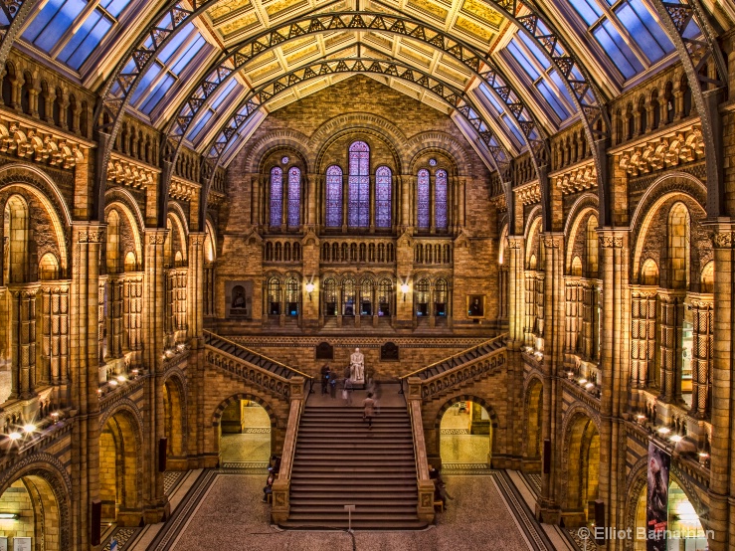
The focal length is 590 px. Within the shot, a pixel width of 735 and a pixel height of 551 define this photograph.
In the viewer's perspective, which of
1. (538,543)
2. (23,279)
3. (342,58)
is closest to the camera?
(23,279)

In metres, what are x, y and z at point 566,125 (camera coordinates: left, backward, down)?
(-6.94, -20.89, -5.23)

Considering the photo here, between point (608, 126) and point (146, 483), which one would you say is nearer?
point (608, 126)

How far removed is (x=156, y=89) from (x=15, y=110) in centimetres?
809

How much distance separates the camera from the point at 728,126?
11.7 metres

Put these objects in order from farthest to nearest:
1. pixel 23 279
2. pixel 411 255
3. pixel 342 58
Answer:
pixel 411 255, pixel 342 58, pixel 23 279

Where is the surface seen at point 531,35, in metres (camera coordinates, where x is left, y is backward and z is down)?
(-4.70, -17.12, -6.88)

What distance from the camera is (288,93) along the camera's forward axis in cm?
3112

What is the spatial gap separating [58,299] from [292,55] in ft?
51.4

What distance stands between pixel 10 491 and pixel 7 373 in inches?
299

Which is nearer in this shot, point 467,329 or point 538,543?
point 538,543

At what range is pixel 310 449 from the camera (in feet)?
80.1

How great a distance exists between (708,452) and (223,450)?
23.0 metres

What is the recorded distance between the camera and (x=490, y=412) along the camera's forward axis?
27872mm

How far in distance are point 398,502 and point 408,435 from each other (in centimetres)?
382

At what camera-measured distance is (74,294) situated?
54.4ft

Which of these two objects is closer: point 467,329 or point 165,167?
point 165,167

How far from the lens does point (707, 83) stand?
39.6 feet

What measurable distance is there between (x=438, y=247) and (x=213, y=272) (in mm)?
12611

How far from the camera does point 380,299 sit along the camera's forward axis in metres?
33.7

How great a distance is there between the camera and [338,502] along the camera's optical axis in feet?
72.0

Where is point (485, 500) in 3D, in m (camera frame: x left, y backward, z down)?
(-4.67, -23.57, 8.90)

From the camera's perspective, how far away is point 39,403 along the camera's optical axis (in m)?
15.1
